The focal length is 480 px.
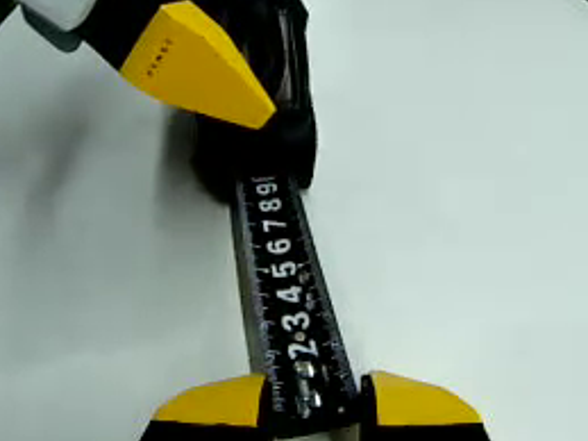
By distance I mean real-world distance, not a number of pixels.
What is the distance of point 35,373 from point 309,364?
0.10 m

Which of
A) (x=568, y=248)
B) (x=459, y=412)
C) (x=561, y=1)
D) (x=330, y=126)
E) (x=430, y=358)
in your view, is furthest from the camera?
(x=561, y=1)

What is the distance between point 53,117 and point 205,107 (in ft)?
0.50

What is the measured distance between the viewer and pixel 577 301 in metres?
0.15

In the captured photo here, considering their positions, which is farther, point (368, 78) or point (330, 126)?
point (368, 78)

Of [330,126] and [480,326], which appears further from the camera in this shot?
[330,126]

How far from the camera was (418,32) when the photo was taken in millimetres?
291

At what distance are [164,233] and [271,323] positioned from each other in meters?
0.07

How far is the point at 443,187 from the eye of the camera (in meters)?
0.20

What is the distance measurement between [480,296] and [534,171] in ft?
0.25

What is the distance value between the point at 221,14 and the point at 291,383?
0.12m

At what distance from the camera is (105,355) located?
0.495 feet

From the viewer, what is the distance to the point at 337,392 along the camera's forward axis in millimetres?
121

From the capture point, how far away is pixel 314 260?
0.511ft

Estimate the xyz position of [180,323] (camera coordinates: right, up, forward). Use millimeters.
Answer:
(-39, -36, 159)

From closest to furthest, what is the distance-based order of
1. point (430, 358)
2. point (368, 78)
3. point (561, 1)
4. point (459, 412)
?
point (459, 412) → point (430, 358) → point (368, 78) → point (561, 1)

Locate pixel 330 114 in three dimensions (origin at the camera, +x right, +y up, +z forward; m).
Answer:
(0.018, 0.052, 0.235)

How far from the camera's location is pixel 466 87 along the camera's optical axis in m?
0.24

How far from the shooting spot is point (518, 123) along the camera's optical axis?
0.22 m

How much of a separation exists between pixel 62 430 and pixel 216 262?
83 millimetres

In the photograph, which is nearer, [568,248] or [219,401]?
[219,401]

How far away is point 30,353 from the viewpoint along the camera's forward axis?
150 millimetres

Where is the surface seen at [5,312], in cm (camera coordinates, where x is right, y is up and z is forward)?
(-11.1, -4.0, 16.2)
